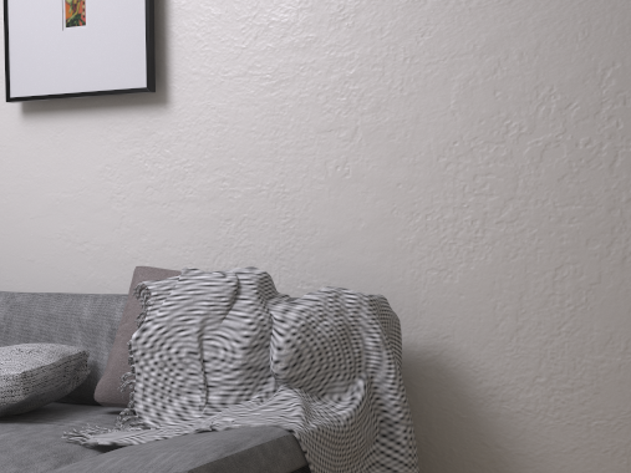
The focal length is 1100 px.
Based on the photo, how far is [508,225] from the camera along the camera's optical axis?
2.92 meters

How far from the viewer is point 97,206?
139 inches

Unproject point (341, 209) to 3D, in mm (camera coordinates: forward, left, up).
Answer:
(3137, -74, 75)

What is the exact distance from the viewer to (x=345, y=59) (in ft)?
10.2

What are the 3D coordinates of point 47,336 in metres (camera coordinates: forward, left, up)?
(3.19, 0.78, -0.29)

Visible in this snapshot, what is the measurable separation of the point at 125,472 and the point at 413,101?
4.55ft

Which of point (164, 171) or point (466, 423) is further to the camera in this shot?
point (164, 171)

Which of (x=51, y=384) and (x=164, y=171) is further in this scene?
(x=164, y=171)

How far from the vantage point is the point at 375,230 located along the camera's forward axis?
309 centimetres

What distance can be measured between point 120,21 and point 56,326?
0.95 m

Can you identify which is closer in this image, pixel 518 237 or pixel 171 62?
pixel 518 237

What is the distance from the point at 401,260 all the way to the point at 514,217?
34 centimetres

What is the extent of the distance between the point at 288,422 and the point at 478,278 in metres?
0.78

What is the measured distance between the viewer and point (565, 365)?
2.85 metres

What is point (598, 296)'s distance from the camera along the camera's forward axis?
2.81 m

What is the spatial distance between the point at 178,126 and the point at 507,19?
1.06 meters

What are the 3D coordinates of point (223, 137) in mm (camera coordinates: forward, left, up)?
(3311, 276, 295)

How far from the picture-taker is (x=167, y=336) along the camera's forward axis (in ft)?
9.10

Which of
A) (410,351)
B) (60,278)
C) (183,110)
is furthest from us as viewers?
(60,278)

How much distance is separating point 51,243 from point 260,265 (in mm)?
797

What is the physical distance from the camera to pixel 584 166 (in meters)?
2.82

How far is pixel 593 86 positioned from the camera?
2810mm

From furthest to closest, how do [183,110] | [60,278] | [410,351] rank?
[60,278]
[183,110]
[410,351]
